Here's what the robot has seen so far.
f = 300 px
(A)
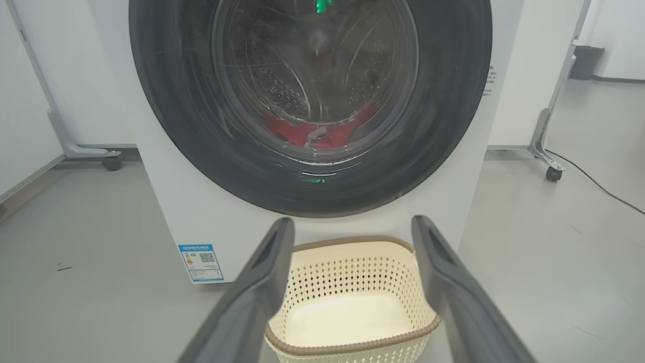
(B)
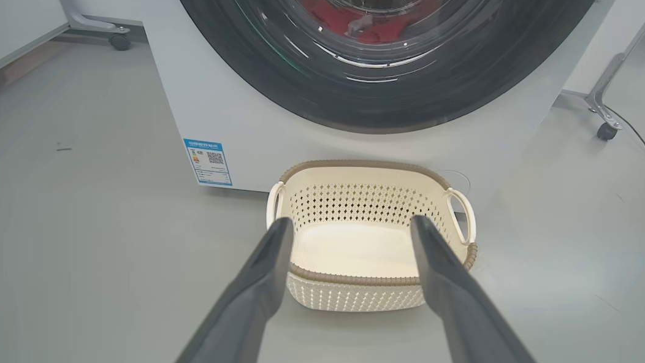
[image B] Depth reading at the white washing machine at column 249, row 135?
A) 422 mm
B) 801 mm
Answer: A) 422 mm
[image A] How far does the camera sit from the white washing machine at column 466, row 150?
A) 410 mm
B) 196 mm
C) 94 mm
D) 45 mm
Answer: A) 410 mm
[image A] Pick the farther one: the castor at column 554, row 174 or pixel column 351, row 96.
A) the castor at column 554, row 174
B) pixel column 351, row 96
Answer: A) the castor at column 554, row 174
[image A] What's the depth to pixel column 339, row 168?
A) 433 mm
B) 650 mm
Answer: A) 433 mm
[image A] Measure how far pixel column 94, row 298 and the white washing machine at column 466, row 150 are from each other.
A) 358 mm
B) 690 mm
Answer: B) 690 mm
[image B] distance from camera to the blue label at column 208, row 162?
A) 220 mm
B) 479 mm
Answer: B) 479 mm
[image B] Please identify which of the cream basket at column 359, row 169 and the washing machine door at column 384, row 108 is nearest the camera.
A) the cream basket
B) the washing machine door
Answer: B) the washing machine door
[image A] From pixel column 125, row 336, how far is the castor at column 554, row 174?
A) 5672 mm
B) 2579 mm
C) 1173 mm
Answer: C) 1173 mm
